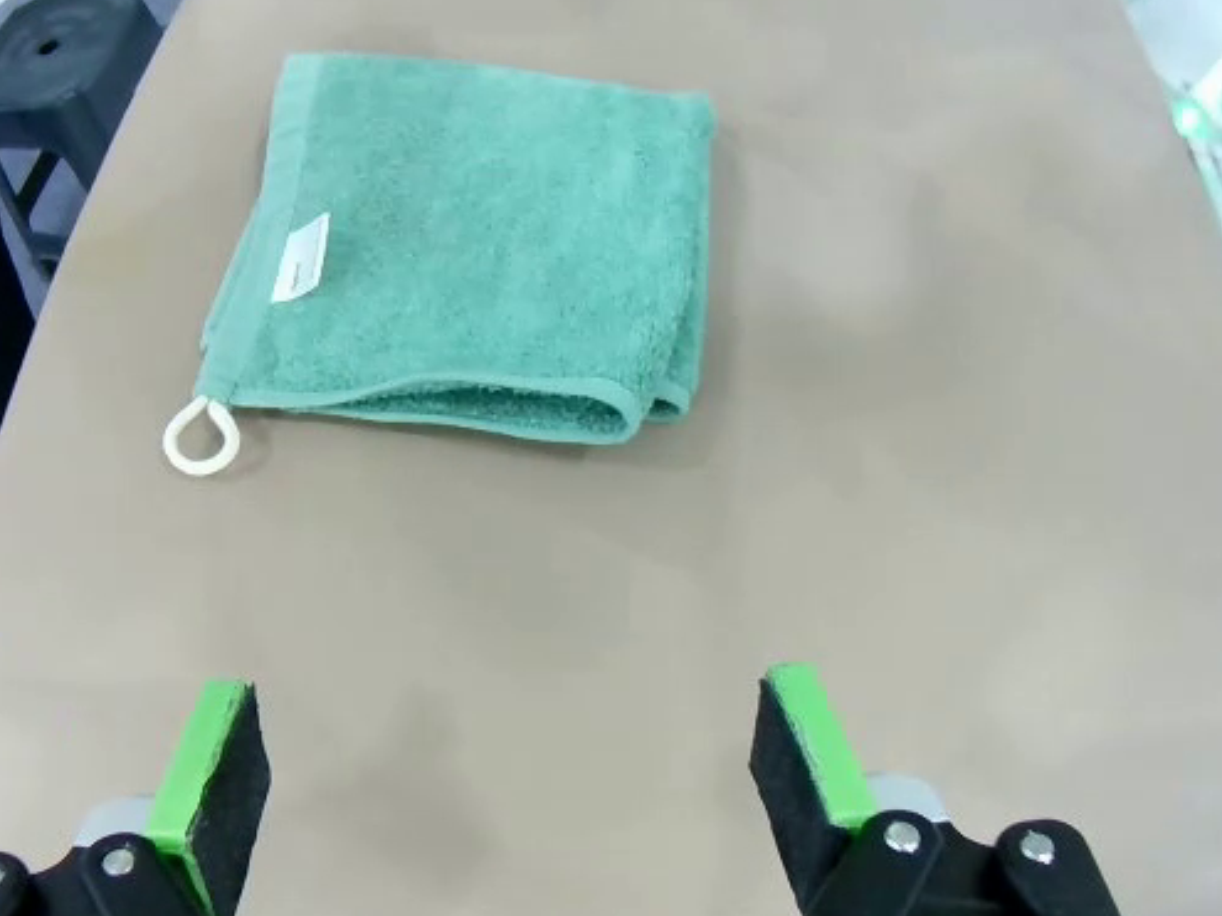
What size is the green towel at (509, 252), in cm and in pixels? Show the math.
Physical span: about 19.9 cm
Opposite edges: (250, 224), (704, 273)
Apparent span = sqrt((704 - 250)^2 + (273 - 224)^2) = 457 px
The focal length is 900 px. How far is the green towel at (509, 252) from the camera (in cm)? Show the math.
Depth = focal length * physical span / apparent span = 900 * 19.9 / 457 = 39.2 cm
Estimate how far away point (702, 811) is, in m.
0.281
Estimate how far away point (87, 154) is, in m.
1.137
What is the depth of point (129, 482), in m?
0.334
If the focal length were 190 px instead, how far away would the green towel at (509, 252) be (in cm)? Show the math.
Depth = focal length * physical span / apparent span = 190 * 19.9 / 457 = 8.3 cm
